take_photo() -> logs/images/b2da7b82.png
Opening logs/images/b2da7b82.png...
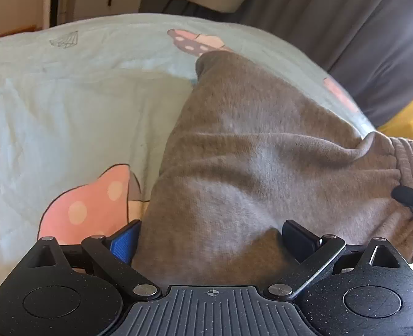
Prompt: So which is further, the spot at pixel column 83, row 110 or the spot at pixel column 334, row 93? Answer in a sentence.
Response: Checking the spot at pixel column 83, row 110 against the spot at pixel column 334, row 93, the farther from the camera turns out to be the spot at pixel column 334, row 93.

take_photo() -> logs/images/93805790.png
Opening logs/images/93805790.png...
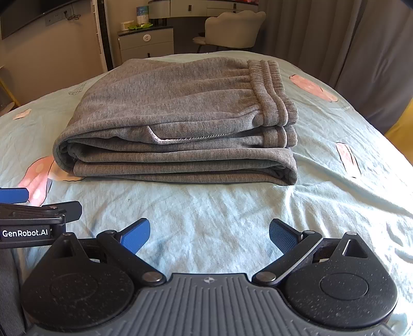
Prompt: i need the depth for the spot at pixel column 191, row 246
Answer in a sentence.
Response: The camera is separated from the spot at pixel column 191, row 246 by 16.6 cm.

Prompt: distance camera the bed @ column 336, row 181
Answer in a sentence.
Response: The z-distance from the camera to the bed @ column 336, row 181 is 21.9 cm.

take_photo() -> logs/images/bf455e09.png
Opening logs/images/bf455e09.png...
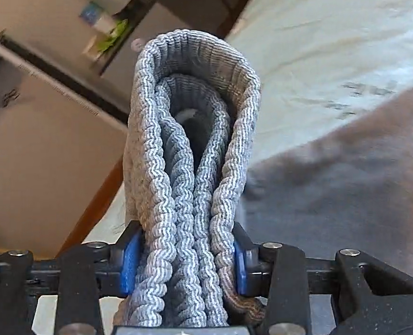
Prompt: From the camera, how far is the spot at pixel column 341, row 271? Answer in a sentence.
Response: The z-distance from the camera to the spot at pixel column 341, row 271 is 8.4 cm.

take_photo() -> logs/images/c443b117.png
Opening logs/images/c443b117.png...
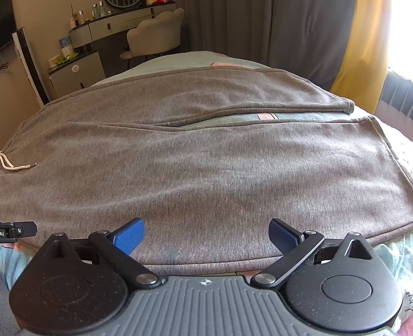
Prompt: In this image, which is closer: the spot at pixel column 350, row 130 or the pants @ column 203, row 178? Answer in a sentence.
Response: Comparing the spot at pixel column 350, row 130 with the pants @ column 203, row 178, the nearer to the camera is the pants @ column 203, row 178.

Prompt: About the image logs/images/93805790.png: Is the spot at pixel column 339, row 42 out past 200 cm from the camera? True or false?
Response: false

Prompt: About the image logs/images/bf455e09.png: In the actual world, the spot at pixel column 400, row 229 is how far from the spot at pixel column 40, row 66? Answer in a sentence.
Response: The Euclidean distance from the spot at pixel column 400, row 229 to the spot at pixel column 40, row 66 measures 151.7 cm.

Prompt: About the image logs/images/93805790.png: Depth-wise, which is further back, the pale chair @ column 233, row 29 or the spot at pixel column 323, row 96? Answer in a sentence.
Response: Comparing the spot at pixel column 323, row 96 and the pale chair @ column 233, row 29, the more distant object is the pale chair @ column 233, row 29.

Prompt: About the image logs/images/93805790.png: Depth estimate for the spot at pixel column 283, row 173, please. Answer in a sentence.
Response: Relative to the camera, the spot at pixel column 283, row 173 sits at a depth of 21.1 cm.

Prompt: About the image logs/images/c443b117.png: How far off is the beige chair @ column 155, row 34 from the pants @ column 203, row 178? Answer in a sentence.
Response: The straight-line distance between the pants @ column 203, row 178 and the beige chair @ column 155, row 34 is 125.3 cm.

